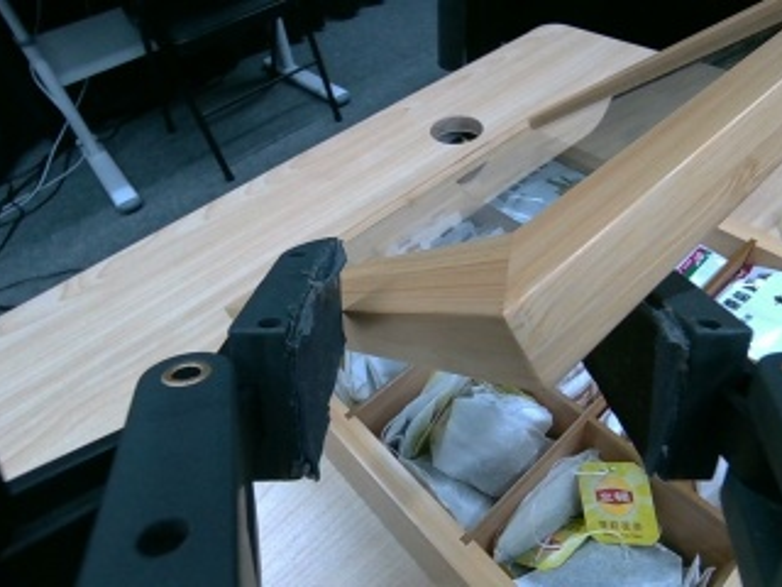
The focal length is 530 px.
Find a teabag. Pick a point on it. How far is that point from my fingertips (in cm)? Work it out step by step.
Where the fingertips would meet: at (475, 303), depth ≈ 11.2 cm
Teabag: at (489, 441), depth ≈ 22.2 cm
Ahead = object depth − fingertip depth = 22.2 − 11.2 = 11.0 cm
Right of the fingertips ≈ 1.6 cm
Down from the fingertips ≈ 6.0 cm
Straight-line distance = √(ahead² + right² + down²) = √(11.0² + 1.6² + 6.0²) = 12.6 cm
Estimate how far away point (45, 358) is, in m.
0.358
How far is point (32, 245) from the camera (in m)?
1.535
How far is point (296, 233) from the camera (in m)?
0.423
